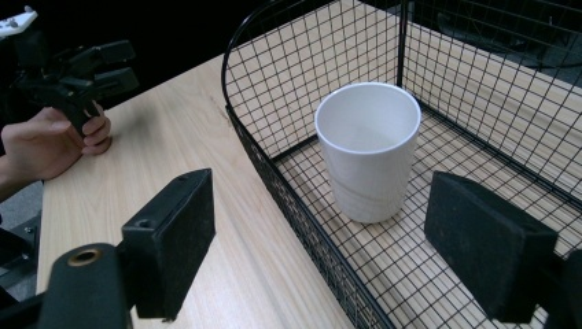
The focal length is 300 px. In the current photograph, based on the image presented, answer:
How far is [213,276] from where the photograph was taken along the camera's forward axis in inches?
10.86

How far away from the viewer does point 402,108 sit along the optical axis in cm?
22.6

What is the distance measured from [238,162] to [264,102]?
11.2 centimetres

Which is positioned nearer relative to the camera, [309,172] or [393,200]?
[393,200]

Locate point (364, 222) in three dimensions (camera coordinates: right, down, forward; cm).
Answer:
(6.8, 5.4, 27.5)

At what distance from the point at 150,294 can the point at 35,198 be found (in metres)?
1.764

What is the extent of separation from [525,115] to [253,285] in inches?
12.88

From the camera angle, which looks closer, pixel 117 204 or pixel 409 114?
pixel 409 114

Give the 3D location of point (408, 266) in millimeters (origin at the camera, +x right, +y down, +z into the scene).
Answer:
(97, 84, 244)

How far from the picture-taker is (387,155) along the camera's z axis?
18.9cm

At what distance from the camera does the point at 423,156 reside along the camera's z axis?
31.0cm

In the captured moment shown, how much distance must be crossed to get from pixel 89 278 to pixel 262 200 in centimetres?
26.8

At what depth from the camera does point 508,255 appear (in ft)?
0.202

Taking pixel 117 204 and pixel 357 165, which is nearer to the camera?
pixel 357 165

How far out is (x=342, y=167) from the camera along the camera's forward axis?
0.208 meters

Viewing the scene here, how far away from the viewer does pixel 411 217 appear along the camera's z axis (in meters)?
0.270

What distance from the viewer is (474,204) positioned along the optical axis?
7.2 centimetres
